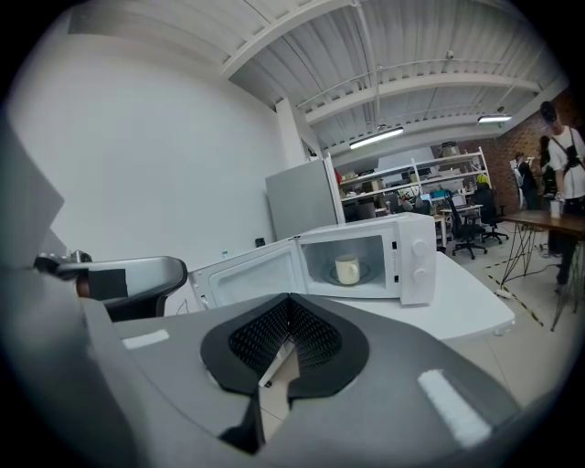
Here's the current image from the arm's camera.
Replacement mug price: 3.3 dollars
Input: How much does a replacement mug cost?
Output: 3.3 dollars
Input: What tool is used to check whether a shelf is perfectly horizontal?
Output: A spirit level
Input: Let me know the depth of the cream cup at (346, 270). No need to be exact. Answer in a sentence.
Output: It's about 433mm away.
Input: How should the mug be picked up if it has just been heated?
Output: Grip it gently by the handle and keep it upright so nothing hot spills.
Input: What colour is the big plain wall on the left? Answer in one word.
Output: White
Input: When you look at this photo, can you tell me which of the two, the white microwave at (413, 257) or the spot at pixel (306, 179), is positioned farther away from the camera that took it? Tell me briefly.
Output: The spot at pixel (306, 179), I'd say.
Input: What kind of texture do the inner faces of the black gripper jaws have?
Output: A fine grid-like texture
